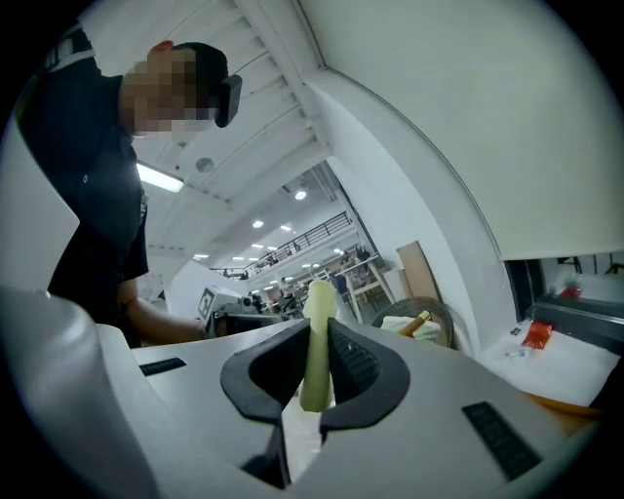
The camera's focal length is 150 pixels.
distance from camera to the surface at (435,306)? I need it in inches. Reply in plain English. It's 26.1 inches away.
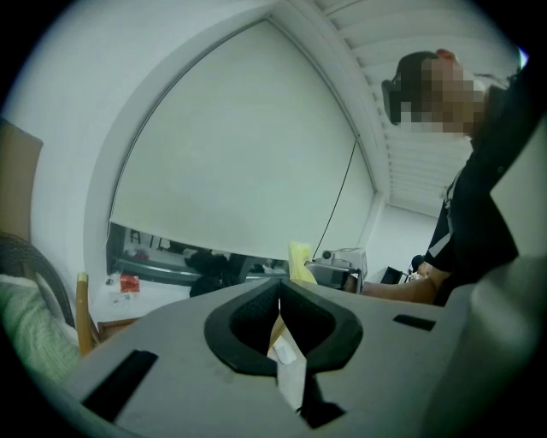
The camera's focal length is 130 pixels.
distance from camera to the surface at (279,156)? I need it in inches. Reply in plain English. It's 32.4 inches away.
